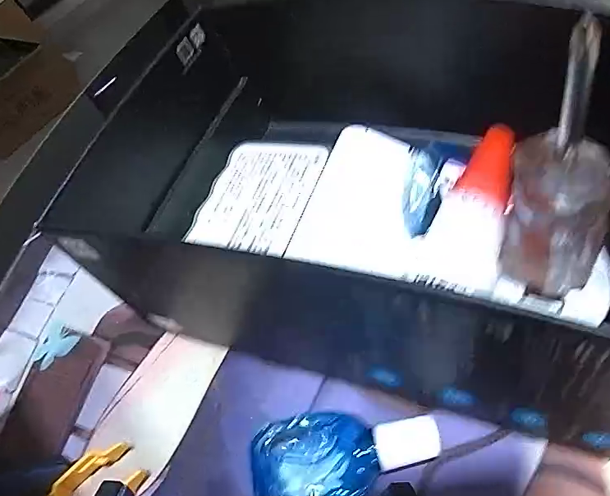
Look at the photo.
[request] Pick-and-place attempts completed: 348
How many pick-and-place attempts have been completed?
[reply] 348 attempts
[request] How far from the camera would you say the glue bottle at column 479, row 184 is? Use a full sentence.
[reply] In camera coordinates, the glue bottle at column 479, row 184 has a depth of 144 millimetres.
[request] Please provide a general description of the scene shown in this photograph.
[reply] An open black box rests on a surface with a colourful printed pattern, and it holds a printed sheet, white items, an object with a red-orange tip and a screwdriver standing with its shaft upward. In front of the box lies a shiny blue object with a white end, and part of a yellow object is visible at the lower left.
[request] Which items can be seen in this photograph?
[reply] In view are a black box, a screwdriver, a printed sheet, a white item with a red-orange tip, shiny blue objects and part of a yellow object.
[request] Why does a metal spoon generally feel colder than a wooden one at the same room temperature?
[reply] Metal conducts heat away from the hand more quickly than wood does.
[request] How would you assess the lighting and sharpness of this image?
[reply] The image is somewhat blurry, with bright, overexposed white areas contrasting with the dark box.
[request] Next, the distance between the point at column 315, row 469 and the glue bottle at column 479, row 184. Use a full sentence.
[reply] distance from the point at column 315, row 469 to the glue bottle at column 479, row 184 is roughly 96 millimetres
